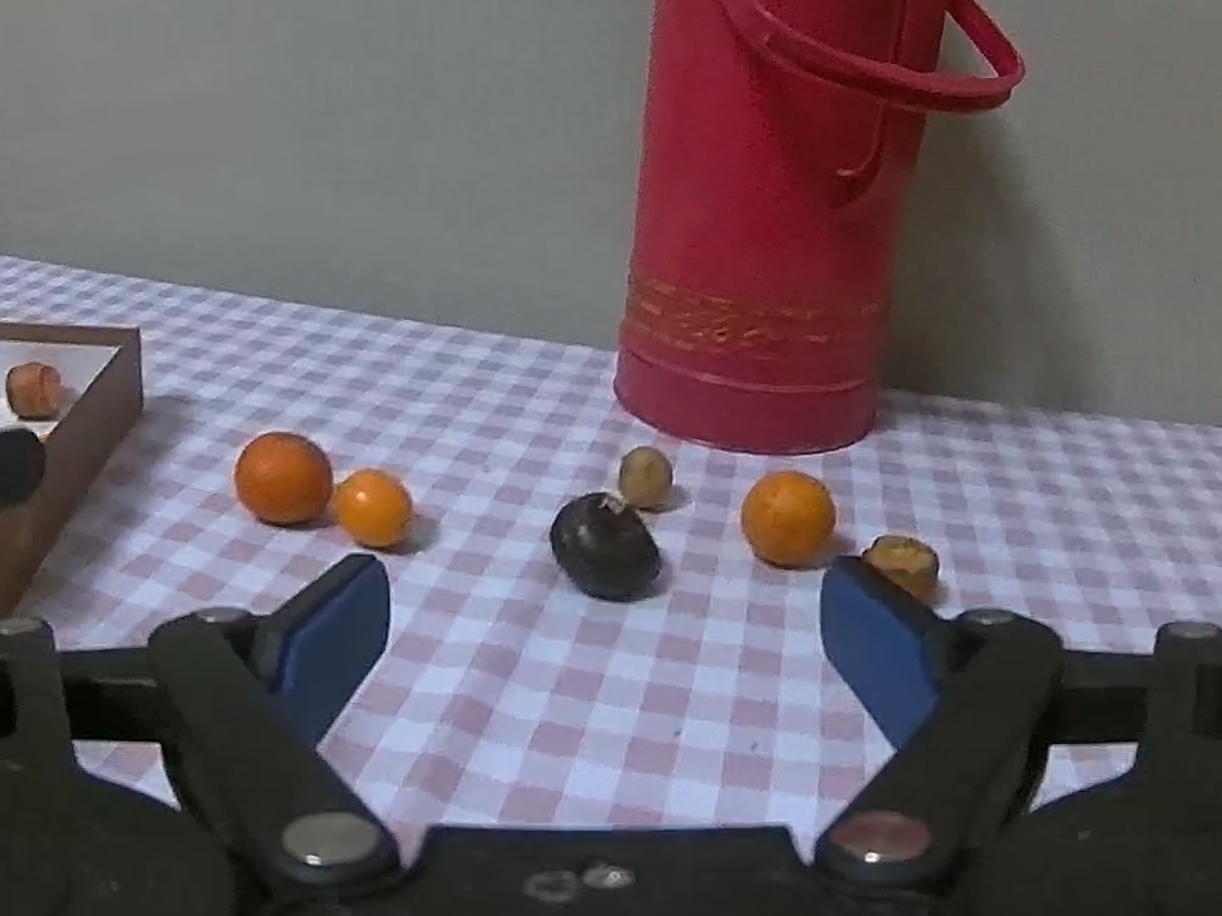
<question>Measuring each object's horizontal distance from the right edge of the image, which is farther, the dark round fruit at pixel [601, 542] or the round orange citrus fruit at pixel [280, 469]?</question>
<answer>the round orange citrus fruit</answer>
<question>If this photo were printed on clear film and viewed from the front, would the dark round fruit at pixel [601, 542] be on the left or right of the round orange citrus fruit at pixel [280, 469]?</question>
<answer>right</answer>
